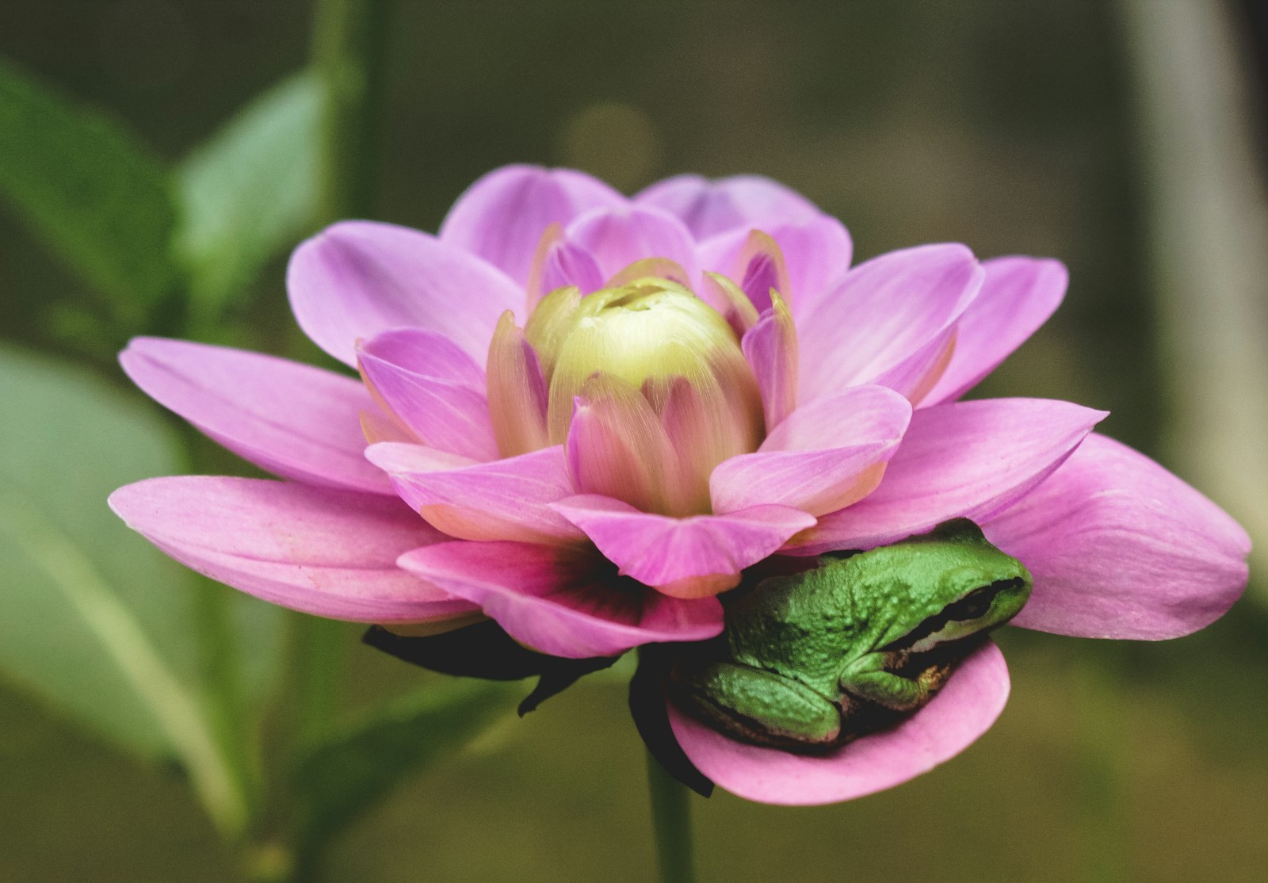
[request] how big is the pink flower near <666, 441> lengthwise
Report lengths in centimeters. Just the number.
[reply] 8.8
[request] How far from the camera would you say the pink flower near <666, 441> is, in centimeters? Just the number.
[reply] 11.8
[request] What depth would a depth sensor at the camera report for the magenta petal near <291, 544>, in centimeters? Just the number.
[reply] 11.8
